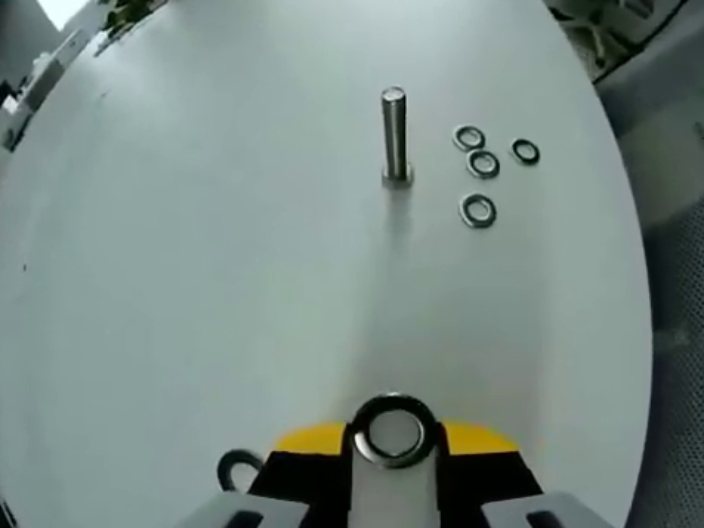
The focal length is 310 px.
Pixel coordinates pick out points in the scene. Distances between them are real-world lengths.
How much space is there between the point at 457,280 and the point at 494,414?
68 millimetres

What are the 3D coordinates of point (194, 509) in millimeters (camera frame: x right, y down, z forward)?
(-103, 144, 128)

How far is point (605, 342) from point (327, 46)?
0.961 ft

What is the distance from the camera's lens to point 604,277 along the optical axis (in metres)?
0.131

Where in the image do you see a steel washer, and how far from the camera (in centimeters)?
(394, 403), 13.1 centimeters

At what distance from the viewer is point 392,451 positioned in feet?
0.411

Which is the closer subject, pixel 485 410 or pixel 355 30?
pixel 485 410

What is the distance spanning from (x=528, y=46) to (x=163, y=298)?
0.346m

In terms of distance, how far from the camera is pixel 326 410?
0.137 m

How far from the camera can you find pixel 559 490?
0.334 ft

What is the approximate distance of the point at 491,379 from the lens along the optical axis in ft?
0.422

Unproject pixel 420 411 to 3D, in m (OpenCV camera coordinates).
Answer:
(0.030, 0.066, 0.127)

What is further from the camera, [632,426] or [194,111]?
[194,111]

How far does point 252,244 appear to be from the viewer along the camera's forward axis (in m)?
0.170

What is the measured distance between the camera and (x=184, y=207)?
188 mm

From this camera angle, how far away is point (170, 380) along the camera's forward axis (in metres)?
0.154

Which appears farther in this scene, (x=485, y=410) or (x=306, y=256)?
(x=306, y=256)

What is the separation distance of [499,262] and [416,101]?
0.119 m

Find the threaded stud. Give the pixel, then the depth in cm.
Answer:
[395, 136], 13.1 cm

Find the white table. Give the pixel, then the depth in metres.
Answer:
[193,265], 0.173 metres
